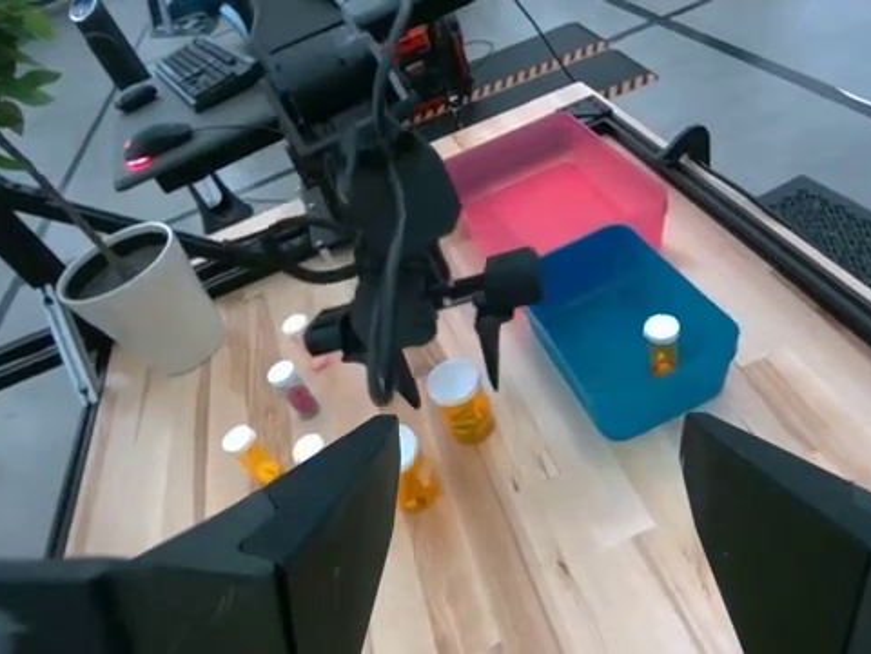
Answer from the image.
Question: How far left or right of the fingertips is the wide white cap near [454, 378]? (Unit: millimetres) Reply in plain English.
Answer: I'd say 32 millimeters to the left.

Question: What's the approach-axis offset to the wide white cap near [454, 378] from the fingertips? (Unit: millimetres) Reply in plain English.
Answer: 345 millimeters ahead.

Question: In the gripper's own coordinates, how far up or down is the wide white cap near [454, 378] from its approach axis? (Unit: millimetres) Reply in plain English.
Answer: It's 153 millimeters down in the gripper's frame.

